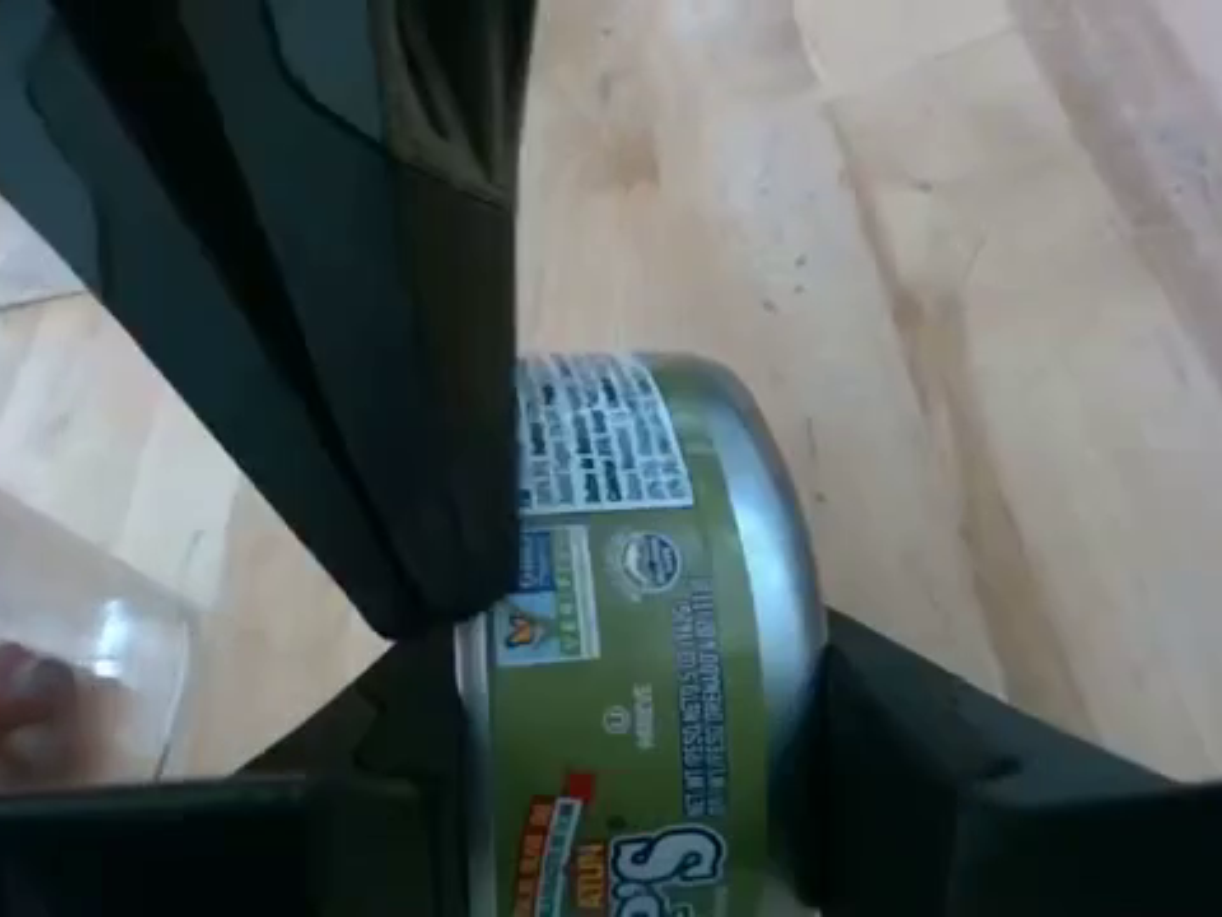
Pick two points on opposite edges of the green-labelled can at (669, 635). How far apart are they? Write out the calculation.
Real span ≈ 3.7 cm
Edges: (459, 635), (826, 635)
Span in pixels = 826 - 459 = 367 px
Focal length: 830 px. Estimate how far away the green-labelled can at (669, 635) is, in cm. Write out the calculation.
Distance = focal length * real span / span in pixels = 830 * 3.7 / 367 = 8.4 cm
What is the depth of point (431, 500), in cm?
6.8
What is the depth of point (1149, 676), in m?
0.13
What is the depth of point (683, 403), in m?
0.10
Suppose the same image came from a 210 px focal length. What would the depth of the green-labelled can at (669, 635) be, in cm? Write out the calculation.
Distance = focal length * real span / span in pixels = 210 * 3.7 / 367 = 2.1 cm
